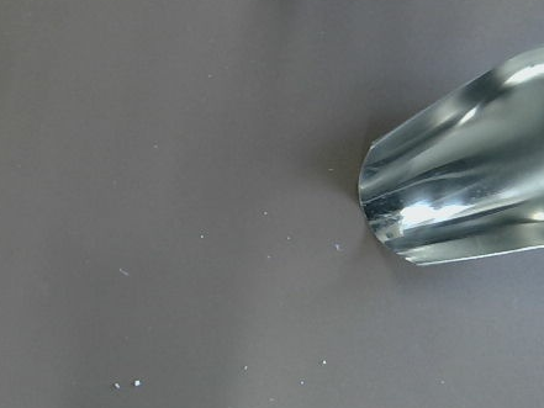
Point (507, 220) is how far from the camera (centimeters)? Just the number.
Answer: 29.8
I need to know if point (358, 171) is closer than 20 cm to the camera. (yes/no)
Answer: no
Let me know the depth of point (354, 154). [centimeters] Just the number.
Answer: 31.9
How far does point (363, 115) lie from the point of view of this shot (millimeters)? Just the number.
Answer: 320
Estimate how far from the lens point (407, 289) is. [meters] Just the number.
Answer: 0.315
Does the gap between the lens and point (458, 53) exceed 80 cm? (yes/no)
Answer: no
